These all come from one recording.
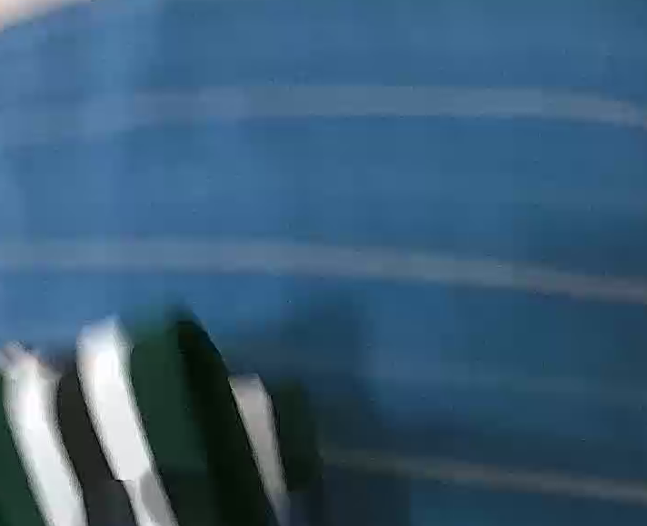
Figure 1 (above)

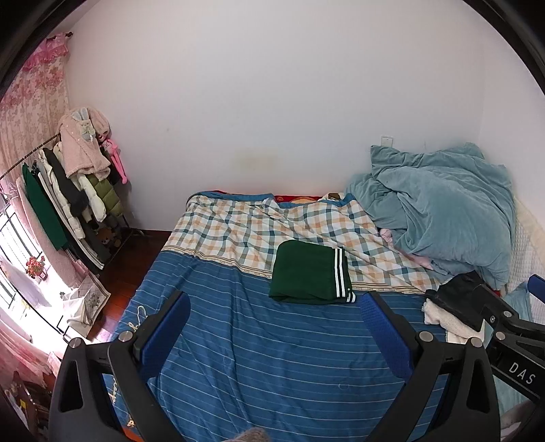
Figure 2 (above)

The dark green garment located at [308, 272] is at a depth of 0.677 metres.
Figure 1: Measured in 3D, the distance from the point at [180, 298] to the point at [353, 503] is 0.081 metres.
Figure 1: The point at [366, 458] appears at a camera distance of 0.151 metres.
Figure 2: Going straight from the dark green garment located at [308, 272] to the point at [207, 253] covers 0.435 metres.
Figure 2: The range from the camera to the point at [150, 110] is 0.910 metres.
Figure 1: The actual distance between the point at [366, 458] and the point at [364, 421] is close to 0.011 metres.
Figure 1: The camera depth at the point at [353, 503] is 0.151 metres.
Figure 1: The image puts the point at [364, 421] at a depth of 0.152 metres.
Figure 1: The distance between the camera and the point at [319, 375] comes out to 0.156 metres.
